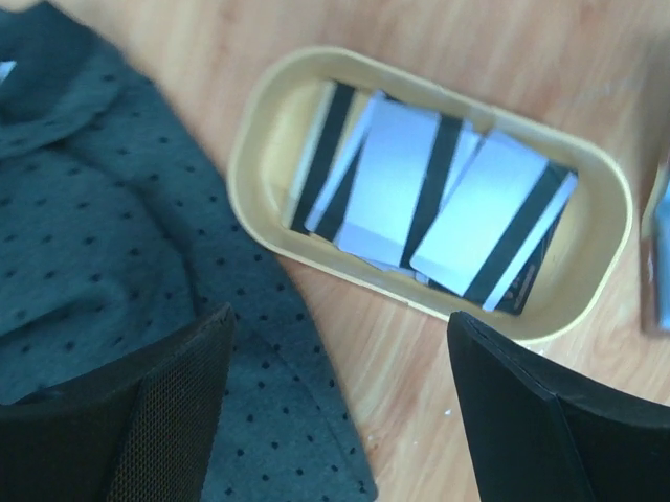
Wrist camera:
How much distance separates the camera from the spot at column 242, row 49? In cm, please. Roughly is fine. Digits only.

26

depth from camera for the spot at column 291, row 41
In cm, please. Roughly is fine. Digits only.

25

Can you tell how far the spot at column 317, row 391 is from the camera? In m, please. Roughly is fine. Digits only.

0.26

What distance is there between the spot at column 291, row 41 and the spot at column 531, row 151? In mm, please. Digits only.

145

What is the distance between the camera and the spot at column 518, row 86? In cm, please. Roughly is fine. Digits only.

24

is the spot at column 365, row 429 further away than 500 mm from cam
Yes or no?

No

